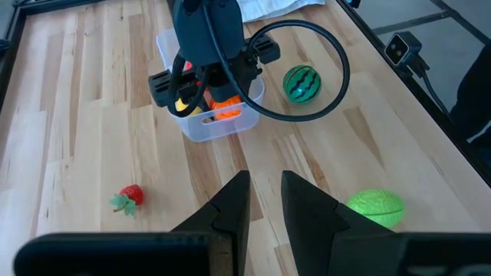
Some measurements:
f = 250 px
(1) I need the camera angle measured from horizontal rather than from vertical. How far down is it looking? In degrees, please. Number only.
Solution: 60
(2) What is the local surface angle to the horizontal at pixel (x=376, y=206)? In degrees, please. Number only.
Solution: 6
